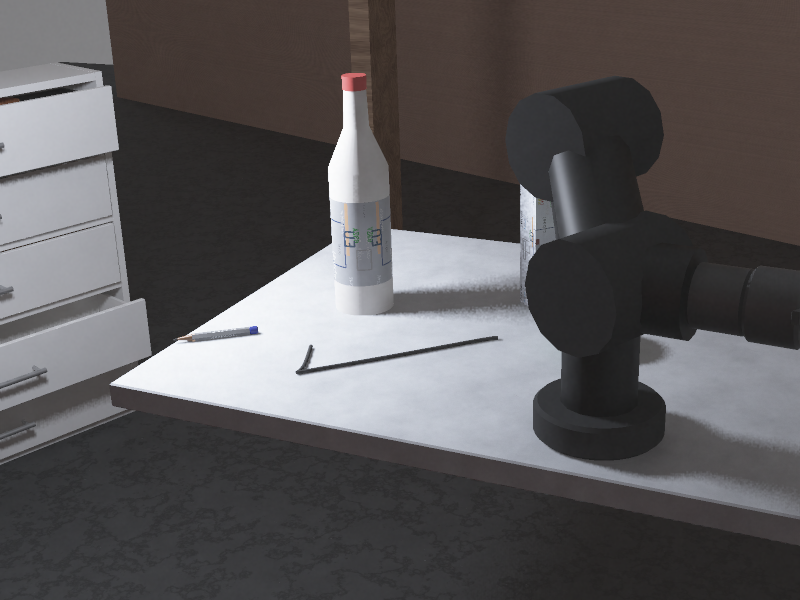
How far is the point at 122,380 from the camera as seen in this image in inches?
53.21

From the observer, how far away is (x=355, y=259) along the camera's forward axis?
1.485 meters

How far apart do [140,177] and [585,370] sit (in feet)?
12.167

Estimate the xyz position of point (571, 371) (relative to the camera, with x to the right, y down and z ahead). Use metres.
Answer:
(0.167, 0.070, 1.151)

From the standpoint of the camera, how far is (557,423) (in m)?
1.147

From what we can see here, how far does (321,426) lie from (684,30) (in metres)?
2.796

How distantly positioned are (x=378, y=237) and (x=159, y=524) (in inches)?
39.50

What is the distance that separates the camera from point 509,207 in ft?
13.353

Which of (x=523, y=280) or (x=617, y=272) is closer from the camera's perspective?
(x=617, y=272)

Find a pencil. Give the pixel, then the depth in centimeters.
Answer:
[219,334], 145.3 centimeters

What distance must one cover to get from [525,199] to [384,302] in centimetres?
22.3

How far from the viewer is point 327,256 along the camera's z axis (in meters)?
1.733

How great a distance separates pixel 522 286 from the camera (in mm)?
1524

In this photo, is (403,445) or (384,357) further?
(384,357)

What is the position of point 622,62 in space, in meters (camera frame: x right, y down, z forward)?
(0.729, -0.778, 3.866)

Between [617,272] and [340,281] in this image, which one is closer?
[617,272]

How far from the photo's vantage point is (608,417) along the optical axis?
3.772 feet

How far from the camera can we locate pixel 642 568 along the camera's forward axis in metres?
2.049
